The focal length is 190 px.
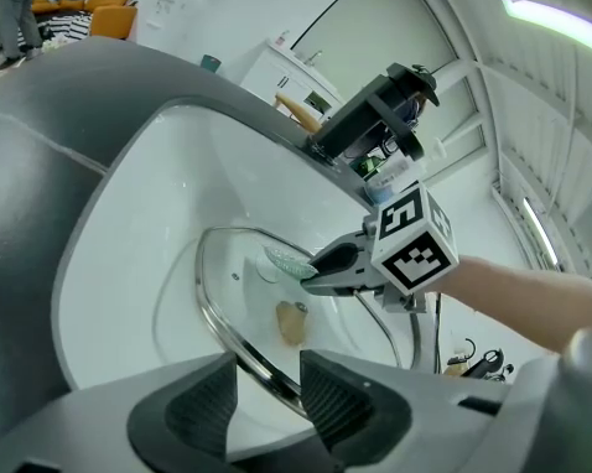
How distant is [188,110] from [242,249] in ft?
0.66

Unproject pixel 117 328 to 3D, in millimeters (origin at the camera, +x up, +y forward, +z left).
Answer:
(-55, 75, 110)

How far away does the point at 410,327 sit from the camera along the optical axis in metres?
0.30

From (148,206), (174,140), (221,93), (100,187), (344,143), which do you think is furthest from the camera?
(344,143)

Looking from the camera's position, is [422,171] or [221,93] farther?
[422,171]

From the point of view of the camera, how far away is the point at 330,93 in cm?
193.5

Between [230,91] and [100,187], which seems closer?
[100,187]

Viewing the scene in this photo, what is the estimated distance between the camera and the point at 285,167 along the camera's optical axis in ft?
0.88

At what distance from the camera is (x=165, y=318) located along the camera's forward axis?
0.13 metres

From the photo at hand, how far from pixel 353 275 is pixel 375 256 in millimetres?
53

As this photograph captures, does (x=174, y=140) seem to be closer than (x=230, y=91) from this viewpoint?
Yes

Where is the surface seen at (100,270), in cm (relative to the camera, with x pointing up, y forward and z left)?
(-1.6, 7.2, 11.1)

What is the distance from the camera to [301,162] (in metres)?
0.27

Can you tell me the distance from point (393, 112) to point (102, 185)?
0.27 metres

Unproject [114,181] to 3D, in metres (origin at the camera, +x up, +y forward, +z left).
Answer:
(0.040, 0.087, 0.114)

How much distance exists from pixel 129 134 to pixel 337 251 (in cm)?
27.3

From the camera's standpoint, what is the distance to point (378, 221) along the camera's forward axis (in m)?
0.21

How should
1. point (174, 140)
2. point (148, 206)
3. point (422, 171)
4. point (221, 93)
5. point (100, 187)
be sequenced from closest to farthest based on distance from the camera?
1. point (100, 187)
2. point (148, 206)
3. point (174, 140)
4. point (221, 93)
5. point (422, 171)

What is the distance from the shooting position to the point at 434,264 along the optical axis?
6.42 inches

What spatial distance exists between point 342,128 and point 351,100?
4.9 cm

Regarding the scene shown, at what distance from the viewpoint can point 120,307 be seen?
8.4cm

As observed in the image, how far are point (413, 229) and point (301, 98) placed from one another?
238.5 cm

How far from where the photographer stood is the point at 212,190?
24.7 centimetres
